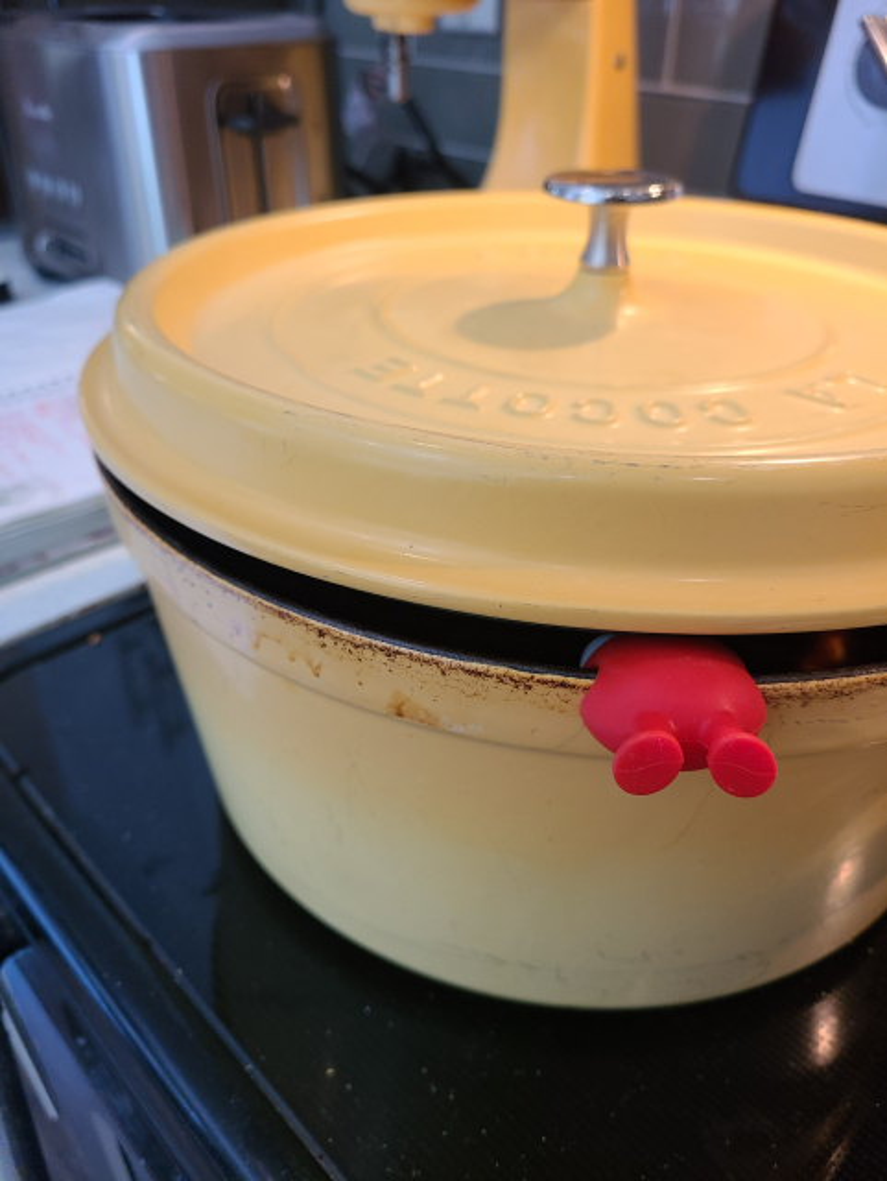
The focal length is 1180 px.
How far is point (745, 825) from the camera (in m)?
0.339
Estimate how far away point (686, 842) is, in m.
0.342
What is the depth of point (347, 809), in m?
0.370
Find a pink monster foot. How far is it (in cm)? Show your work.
Pixel: (648, 763)
Endpoints: (616, 781), (679, 742)
Size in the image = sqrt((679 - 616)^2 + (781 - 742)^2) = 74 px
Actual size ≈ 1.7 cm
Depth = focal length * actual size / size in the image = 1180 * 1.7 / 74 = 27.1 cm
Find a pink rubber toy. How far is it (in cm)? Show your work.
Pixel: (677, 713)
Endpoints: (585, 667), (775, 764)
Size in the image = sqrt((775 - 585)^2 + (764 - 667)^2) = 213 px
Actual size ≈ 5.2 cm
Depth = focal length * actual size / size in the image = 1180 * 5.2 / 213 = 28.8 cm
